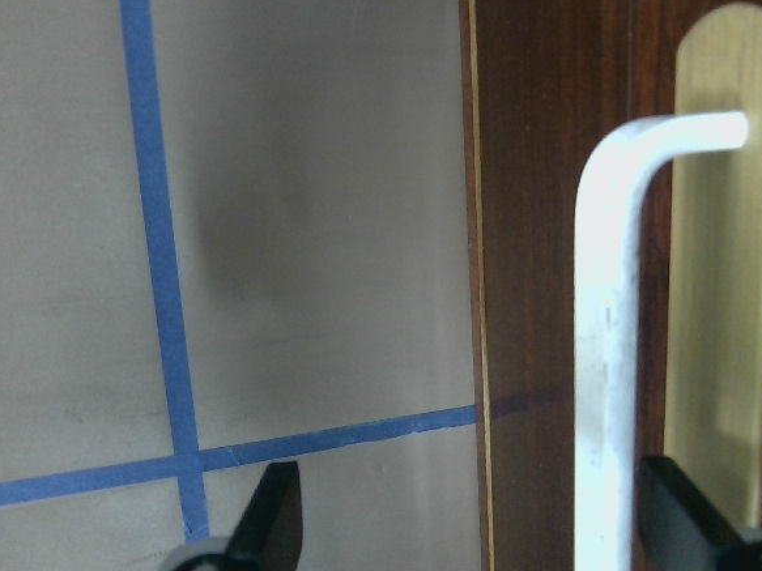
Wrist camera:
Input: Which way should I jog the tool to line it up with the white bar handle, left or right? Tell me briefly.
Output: Right, I think.
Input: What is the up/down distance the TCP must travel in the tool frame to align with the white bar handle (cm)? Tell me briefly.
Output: Looks like 7.9 centimeters up.
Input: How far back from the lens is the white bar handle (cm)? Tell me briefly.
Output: 12.0 centimeters or so.
